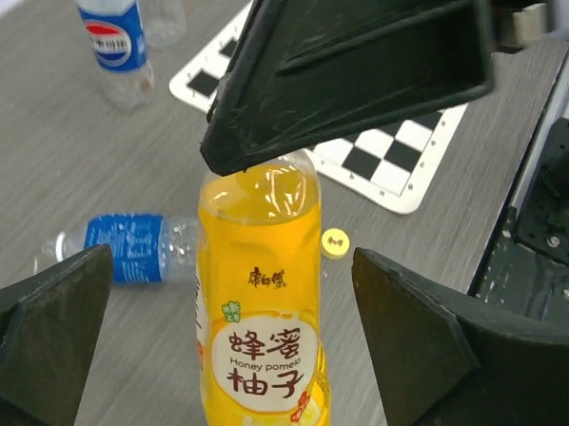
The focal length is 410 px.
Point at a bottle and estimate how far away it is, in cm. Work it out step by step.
Position in the image: (262, 353)
Endpoints: (196, 296), (319, 290)
Size in the image = sqrt((319 - 196)^2 + (296 - 290)^2) = 123 px
Actual size: about 4.9 cm
Distance from the camera = focal length * actual size / size in the image = 410 * 4.9 / 123 = 16.3 cm
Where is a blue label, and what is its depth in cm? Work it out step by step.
Position in the image: (127, 232)
Endpoints: (123, 214), (123, 282)
Size in the image = 282 - 214 = 68 px
Actual size: about 6.3 cm
Distance from the camera = focal length * actual size / size in the image = 410 * 6.3 / 68 = 38.0 cm
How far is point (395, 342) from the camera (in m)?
0.108
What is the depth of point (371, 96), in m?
0.116
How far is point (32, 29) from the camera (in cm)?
57.9
